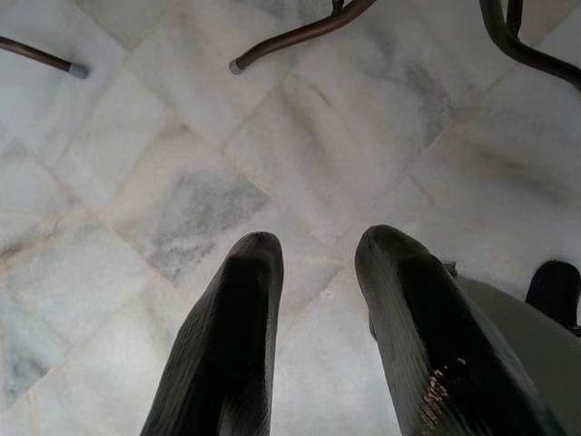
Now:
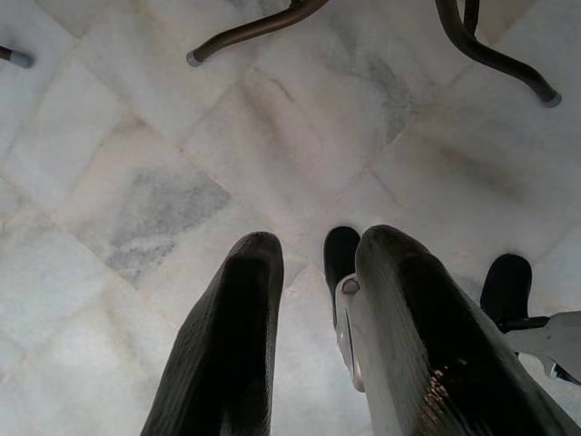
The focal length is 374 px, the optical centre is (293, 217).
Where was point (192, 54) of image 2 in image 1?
[234, 62]
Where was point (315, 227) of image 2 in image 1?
[351, 230]
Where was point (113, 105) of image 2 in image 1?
[159, 112]
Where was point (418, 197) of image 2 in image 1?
[457, 201]
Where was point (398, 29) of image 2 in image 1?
[436, 35]
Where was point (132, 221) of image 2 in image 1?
[173, 221]
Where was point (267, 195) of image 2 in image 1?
[304, 198]
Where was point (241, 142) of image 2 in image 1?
[279, 146]
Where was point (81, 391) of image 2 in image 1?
[120, 386]
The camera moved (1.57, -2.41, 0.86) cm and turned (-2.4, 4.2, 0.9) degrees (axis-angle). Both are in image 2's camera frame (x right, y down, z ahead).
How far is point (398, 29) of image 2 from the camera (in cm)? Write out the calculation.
Match in image 1: (436, 35)
Lens distortion: small
Without the rotation = (436, 35) rotated by (2.4, -4.2, -0.9) degrees = (405, 18)
Disparity in y = 18 - 29 = -11 px
Pixels from centre = 18 - 217 = -199 px
Depth = (focal length · move down - pixels from centre · move ahead) / disparity = (374 · (-2.41) - (-199) · 0.86) / (-11) = (-901.34 - (-171.14)) / (-11) = -730.2 / (-11) = 66.4 cm
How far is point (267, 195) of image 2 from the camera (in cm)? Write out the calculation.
Match in image 1: (304, 198)
Lens distortion: small
Without the rotation = (304, 198) rotated by (2.4, -4.2, -0.9) degrees = (276, 182)
Disparity in y = 182 - 195 = -13 px
Pixels from centre = 182 - 217 = -35 px
Depth = (focal length · move down - pixels from centre · move ahead) / disparity = (374 · (-2.41) - (-35) · 0.86) / (-13) = (-901.34 - (-30.1)) / (-13) = -871.24 / (-13) = 67.0 cm
